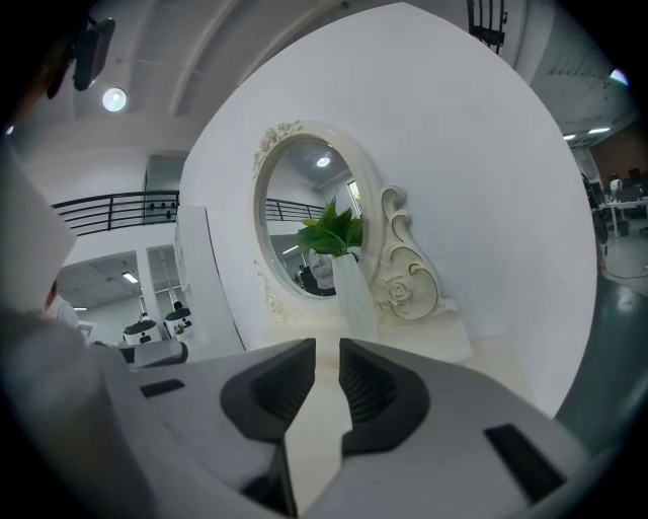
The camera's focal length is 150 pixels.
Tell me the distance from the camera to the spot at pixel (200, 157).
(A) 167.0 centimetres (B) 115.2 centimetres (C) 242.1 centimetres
(B)
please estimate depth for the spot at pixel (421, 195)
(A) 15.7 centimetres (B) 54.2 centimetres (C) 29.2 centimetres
(C)
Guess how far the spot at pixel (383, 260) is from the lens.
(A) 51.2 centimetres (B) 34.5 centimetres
(B)
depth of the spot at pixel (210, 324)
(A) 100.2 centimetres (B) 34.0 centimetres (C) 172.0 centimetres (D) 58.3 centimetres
(A)
